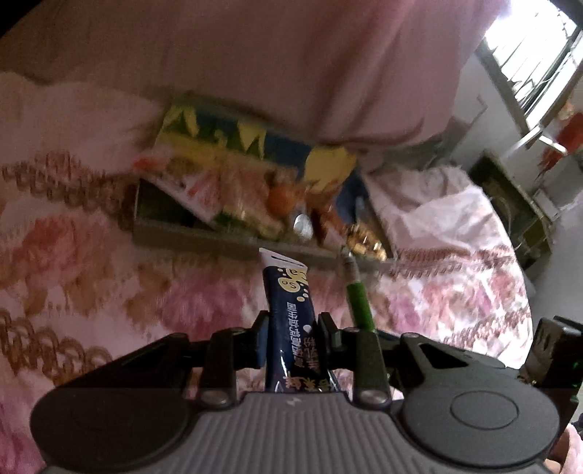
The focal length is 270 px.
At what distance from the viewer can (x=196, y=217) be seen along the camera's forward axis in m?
0.248

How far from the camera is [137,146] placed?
266mm

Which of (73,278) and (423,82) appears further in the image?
(423,82)

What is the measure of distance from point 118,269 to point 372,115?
0.549m

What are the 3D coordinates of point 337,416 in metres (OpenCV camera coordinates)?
(0.010, 0.037, 0.053)

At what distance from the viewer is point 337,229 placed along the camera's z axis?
343 millimetres

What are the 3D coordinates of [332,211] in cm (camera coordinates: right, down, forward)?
(4.8, -5.4, 34.7)

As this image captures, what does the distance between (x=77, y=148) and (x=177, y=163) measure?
124 millimetres

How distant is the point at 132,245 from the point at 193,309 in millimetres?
88

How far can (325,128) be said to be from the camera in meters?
0.535

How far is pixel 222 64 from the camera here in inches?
16.38

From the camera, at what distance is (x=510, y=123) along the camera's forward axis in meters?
0.800

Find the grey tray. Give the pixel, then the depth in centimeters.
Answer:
[190, 233], 23.8 centimeters

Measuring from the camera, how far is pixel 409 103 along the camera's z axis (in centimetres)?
49.3

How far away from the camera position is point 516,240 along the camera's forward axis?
2.723 feet

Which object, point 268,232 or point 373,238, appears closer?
point 268,232

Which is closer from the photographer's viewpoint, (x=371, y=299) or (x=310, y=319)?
(x=310, y=319)

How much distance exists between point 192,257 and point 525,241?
1.221m
